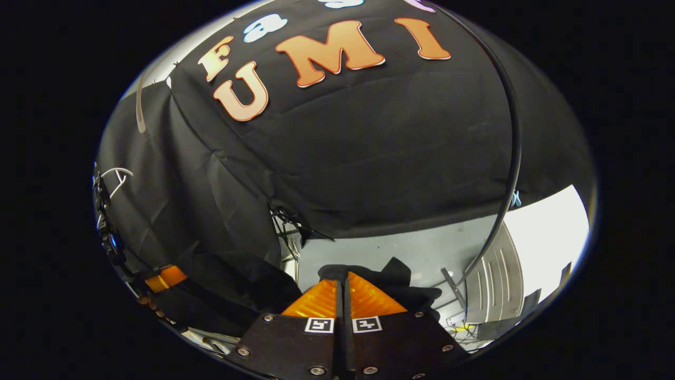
How far is the pale grey floor at (x=369, y=248) from me, looking through this camera?
approx. 1180mm

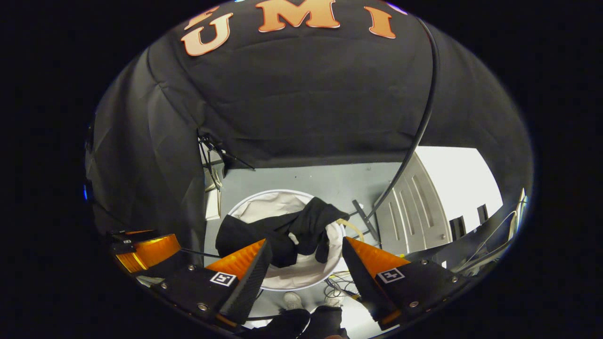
How far is the ribbed grey panel at (x=414, y=212) from me, looking through this camera?
approx. 472mm

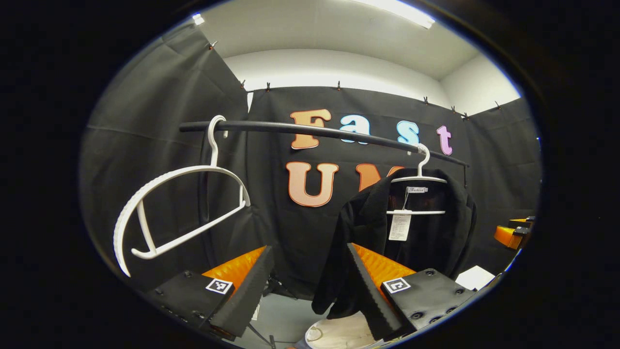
How far is the white paper tag at (x=400, y=227) from me, looking through this camera?
approx. 338mm

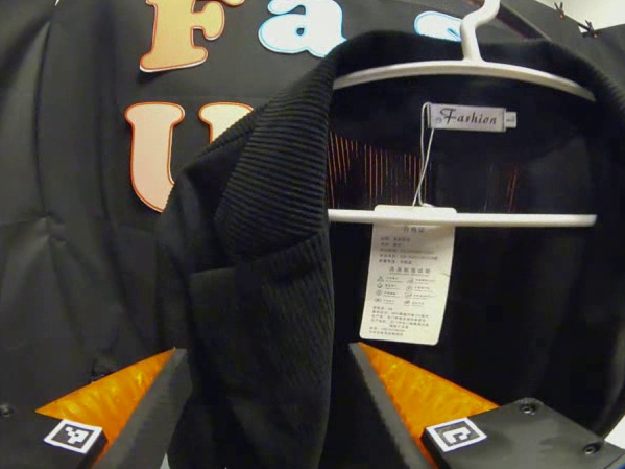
How far is the surface at (x=239, y=189) from me, looking through this camera?
approx. 159mm

